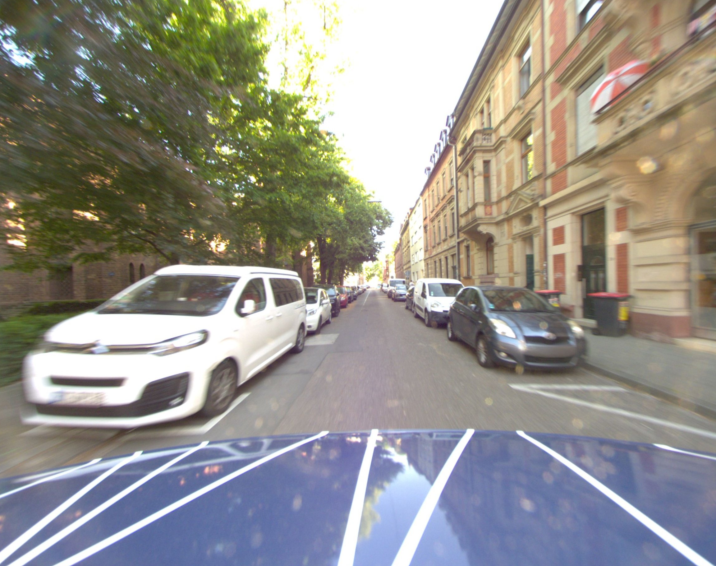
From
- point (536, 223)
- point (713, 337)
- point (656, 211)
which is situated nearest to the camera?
point (713, 337)

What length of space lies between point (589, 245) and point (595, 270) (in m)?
0.89

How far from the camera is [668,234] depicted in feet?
17.8

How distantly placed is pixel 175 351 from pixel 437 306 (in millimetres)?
7885

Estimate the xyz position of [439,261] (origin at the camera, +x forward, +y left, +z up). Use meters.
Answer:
(26.60, -7.88, 2.07)

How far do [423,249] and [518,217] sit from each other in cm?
2167

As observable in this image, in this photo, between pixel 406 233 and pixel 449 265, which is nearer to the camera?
pixel 449 265

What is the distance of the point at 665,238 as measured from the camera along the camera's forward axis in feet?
18.0

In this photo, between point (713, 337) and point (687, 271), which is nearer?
point (713, 337)

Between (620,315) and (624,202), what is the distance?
2529mm

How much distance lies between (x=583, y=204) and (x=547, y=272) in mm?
2636

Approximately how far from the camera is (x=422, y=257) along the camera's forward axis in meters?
35.5

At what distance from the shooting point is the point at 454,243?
21.0 m

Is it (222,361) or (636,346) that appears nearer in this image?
(222,361)

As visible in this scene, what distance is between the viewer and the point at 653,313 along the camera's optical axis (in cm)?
579

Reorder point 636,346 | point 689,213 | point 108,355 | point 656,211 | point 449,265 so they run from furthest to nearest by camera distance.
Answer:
point 449,265
point 689,213
point 636,346
point 656,211
point 108,355

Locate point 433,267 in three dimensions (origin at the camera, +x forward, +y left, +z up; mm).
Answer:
(28995, -7964, 1559)

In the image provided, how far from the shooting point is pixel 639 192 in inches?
228

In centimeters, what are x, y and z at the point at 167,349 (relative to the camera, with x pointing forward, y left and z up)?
(311, 200, -70)

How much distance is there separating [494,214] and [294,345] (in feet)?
38.9

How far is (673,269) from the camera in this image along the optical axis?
5356 mm

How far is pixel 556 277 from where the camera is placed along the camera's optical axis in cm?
920

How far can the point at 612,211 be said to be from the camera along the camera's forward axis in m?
6.93
